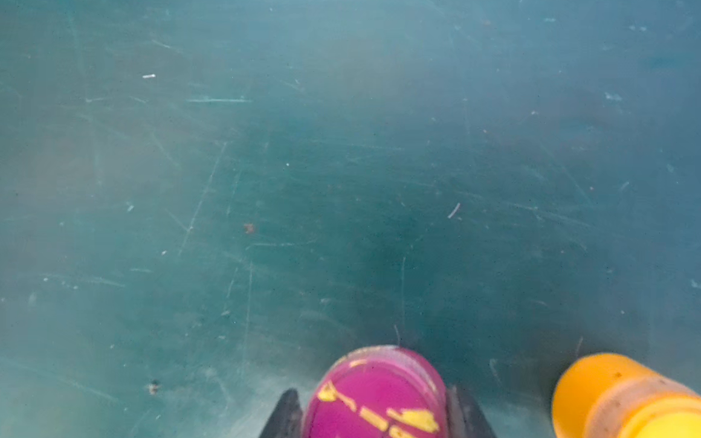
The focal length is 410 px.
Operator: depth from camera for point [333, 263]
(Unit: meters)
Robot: 0.131 m
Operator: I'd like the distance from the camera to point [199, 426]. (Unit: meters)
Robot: 0.133 m
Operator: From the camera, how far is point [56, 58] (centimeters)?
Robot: 14.4 cm
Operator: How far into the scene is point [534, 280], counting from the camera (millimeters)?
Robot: 125 mm
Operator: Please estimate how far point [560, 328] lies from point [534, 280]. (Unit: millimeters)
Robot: 15 mm
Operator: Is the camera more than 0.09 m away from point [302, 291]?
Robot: yes
